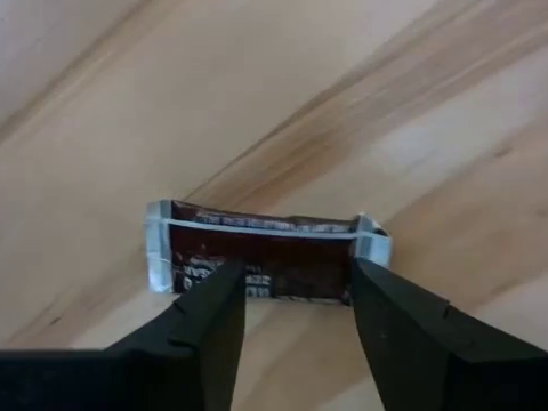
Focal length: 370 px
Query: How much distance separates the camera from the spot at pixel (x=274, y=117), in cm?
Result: 11.2 cm
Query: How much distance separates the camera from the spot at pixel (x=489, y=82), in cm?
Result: 10.6 cm
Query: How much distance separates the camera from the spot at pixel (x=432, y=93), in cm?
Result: 10.8 cm
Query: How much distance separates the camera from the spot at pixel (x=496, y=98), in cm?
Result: 10.7 cm
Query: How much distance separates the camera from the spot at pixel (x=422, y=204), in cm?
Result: 11.4 cm
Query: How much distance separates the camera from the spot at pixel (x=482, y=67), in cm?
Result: 10.6 cm
